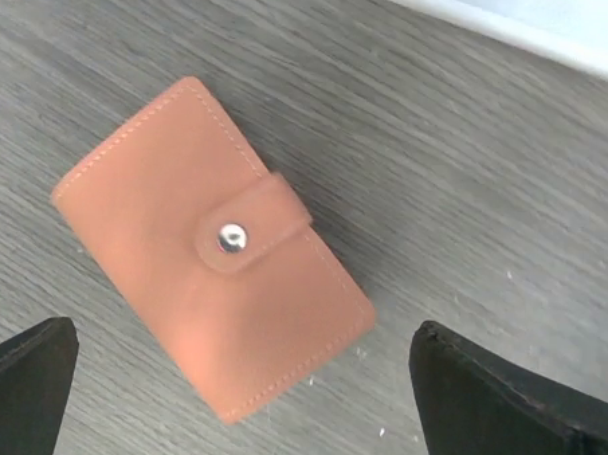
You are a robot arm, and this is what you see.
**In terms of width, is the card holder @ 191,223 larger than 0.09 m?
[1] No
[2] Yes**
[1]

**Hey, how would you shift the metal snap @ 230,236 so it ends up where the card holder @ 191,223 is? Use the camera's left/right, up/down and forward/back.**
0.013 m to the left, 0.005 m up, 0.004 m forward

